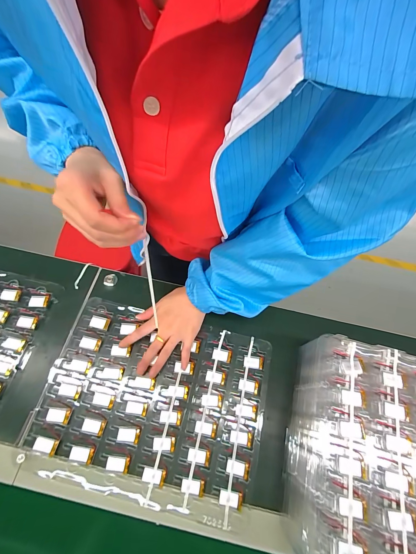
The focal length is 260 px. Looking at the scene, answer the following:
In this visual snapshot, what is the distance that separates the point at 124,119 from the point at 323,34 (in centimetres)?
14.3

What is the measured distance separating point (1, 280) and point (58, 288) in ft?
0.350

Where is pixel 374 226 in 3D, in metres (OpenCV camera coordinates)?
(0.169, -0.051, 0.260)

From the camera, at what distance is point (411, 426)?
309 millimetres

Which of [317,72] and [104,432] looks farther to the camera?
[104,432]

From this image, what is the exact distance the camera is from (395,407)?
31.9cm

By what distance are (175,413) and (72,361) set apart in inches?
7.28

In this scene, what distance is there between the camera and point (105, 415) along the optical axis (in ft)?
1.275

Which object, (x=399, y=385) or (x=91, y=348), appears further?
(x=91, y=348)

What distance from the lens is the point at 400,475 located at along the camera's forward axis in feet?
0.948

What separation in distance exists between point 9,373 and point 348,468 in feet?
1.599

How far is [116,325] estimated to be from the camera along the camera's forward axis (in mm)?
444

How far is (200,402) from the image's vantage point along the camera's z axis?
40.0 cm

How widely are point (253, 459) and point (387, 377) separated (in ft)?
0.707

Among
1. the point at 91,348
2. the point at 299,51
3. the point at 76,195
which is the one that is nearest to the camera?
the point at 299,51

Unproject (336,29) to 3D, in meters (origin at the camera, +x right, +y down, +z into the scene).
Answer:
(0.056, -0.108, 0.112)

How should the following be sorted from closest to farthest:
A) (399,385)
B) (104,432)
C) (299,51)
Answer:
(299,51) < (399,385) < (104,432)

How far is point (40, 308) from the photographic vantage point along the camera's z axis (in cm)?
44.9

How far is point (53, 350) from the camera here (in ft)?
1.403

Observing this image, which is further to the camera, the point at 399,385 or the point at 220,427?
the point at 220,427

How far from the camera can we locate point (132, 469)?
0.357m

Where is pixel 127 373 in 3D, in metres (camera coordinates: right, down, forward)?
(-0.130, 0.156, 0.414)

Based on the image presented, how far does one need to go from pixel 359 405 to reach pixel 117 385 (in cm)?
33.9
